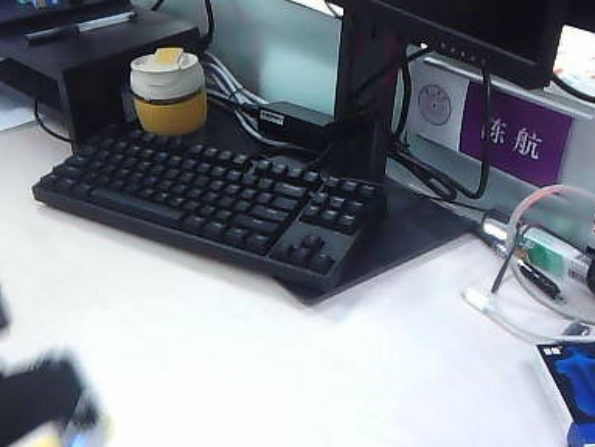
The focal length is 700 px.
The distance between the lens and the black keyboard @ <212, 200> is 70.4 cm.
The spot at <201, 86> appears at a camera distance of 81.5 cm.
Along the camera's viewing axis, the spot at <17, 177> is 82.3 cm out.
Of the two, the spot at <111, 368> and the spot at <20, 185>, the farther is the spot at <20, 185>.
Of the spot at <469, 379> and the spot at <327, 162>, the one farther from the camera is the spot at <327, 162>.
Relative to the camera, the spot at <24, 247> sits at a depth of 71.2 cm.
